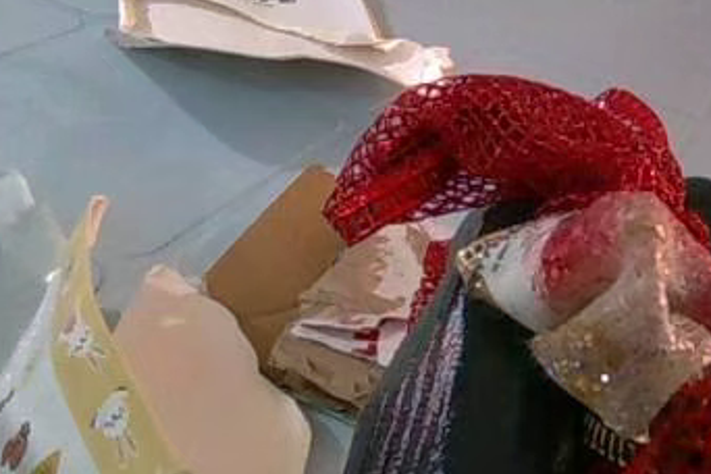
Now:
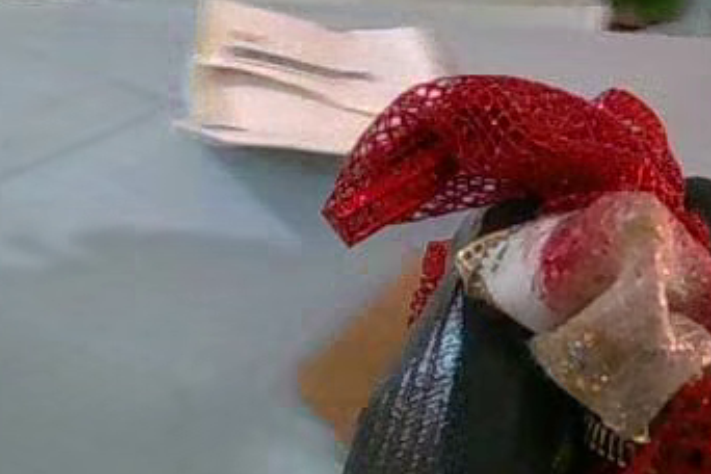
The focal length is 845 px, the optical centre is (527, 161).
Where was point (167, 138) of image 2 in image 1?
[90, 48]
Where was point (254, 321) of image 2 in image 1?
[174, 213]
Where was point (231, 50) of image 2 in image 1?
out of view
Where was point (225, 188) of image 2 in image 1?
[148, 95]
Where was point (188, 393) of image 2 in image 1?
[106, 273]
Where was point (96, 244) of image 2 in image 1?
[17, 141]
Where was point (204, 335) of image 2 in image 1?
[124, 224]
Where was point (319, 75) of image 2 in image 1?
out of view
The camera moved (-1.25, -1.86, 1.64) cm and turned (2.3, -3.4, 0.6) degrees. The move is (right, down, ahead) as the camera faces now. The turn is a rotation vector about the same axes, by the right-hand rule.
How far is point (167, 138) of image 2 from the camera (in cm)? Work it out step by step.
Match in image 1: (90, 48)
Lens distortion: small
Corrected for the turn = (90, 48) rotated by (-2.3, 3.4, -0.6) degrees = (153, 89)
Disparity in y = 89 - 138 = -49 px
Pixels from centre = 89 - 161 = -72 px
Depth = (focal length × move down - pixels from centre × move ahead) / disparity = (845 × (-1.86) - (-72) × 1.64) / (-49) = (-1571.7 - (-118.08)) / (-49) = -1453.62 / (-49) = 29.7 cm
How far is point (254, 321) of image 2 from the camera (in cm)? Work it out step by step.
Match in image 1: (174, 213)
Lens distortion: small
Corrected for the turn = (174, 213) rotated by (-2.3, 3.4, -0.6) degrees = (231, 249)
Disparity in y = 249 - 321 = -72 px
Pixels from centre = 249 - 161 = 88 px
Depth = (focal length × move down - pixels from centre × move ahead) / disparity = (845 × (-1.86) - 88 × 1.64) / (-72) = (-1571.7 - 144.32) / (-72) = -1716.02 / (-72) = 23.8 cm
